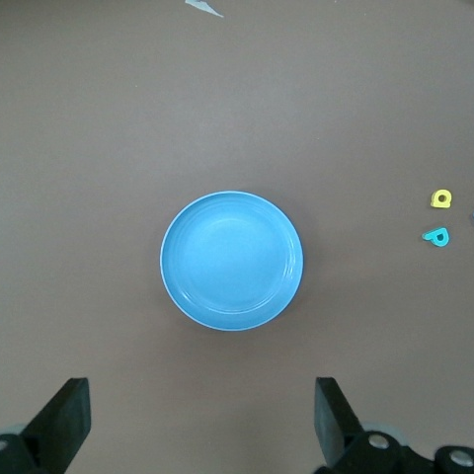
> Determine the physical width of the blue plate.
That'd be about 7.8 inches.
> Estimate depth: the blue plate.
Roughly 21.5 inches.
